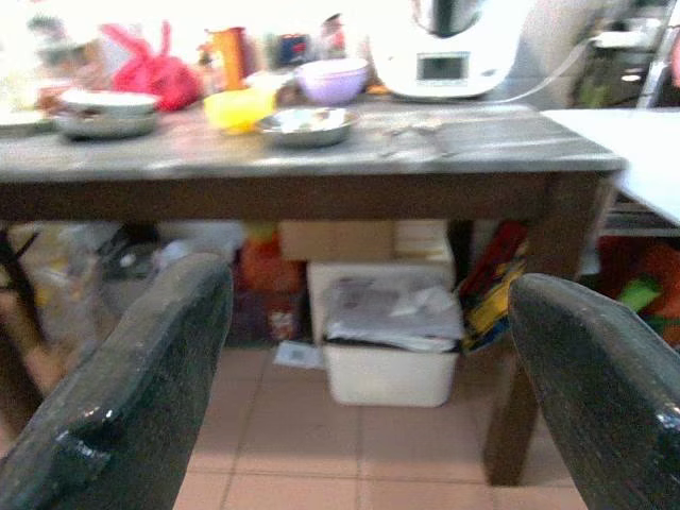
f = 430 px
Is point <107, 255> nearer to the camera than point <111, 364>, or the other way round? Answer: point <111, 364>
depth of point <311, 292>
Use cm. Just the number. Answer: 120.8
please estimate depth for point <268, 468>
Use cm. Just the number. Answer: 97.6
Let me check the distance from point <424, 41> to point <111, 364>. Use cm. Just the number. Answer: 99.5
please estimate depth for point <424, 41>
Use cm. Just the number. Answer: 91.6
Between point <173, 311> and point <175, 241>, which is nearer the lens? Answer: point <173, 311>
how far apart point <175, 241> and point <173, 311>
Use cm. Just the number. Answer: 131.3
